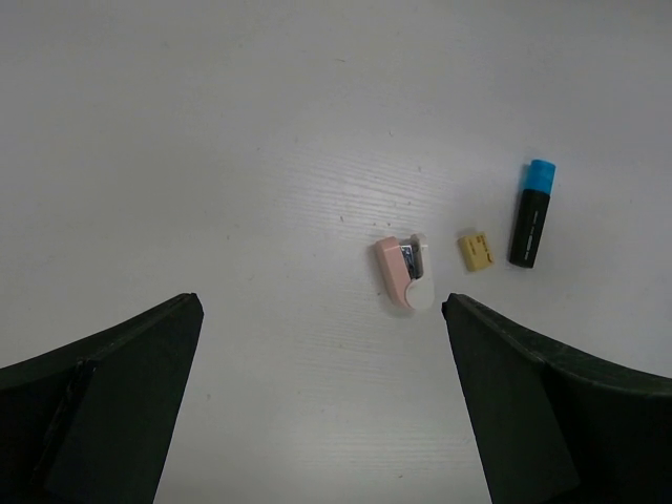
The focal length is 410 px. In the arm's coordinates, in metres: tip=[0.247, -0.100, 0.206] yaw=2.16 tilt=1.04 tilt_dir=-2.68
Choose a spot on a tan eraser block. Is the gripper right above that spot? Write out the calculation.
Tan eraser block: at (477, 254)
Spot straight below the gripper: (280, 310)
Error right in the picture ≈ 0.175 m
Error up in the picture ≈ 0.049 m
Picture right, in the arm's axes = (cos(yaw), sin(yaw)) = (cos(2.16), sin(2.16)) = (-0.556, 0.831)
Picture up, in the arm's axes = (-sin(yaw), cos(yaw)) = (-0.831, -0.556)
Move = error right × picture right + error up × picture up = 0.175 × (-0.556, 0.831) + 0.049 × (-0.831, -0.556) = (-0.138, 0.118) m
Goal = tip + move = (0.247, -0.100) + (-0.138, 0.118) = (0.109, 0.018) m
Length of the move = √((-0.138)² + 0.118²) = 0.182 m
Lined up (within 0.02 m)? 0.182 ≥ 0.02, so no
